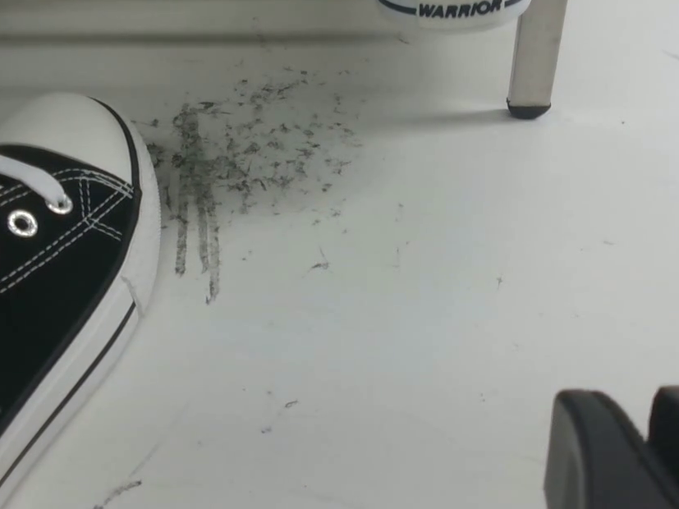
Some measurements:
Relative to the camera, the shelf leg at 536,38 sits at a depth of 13.7 inches.
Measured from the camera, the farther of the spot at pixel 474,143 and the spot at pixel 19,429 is the spot at pixel 474,143.
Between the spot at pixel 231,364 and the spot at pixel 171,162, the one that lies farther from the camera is the spot at pixel 171,162.
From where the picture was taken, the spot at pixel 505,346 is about 10.9 inches away.
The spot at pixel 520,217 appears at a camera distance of 13.0 inches.
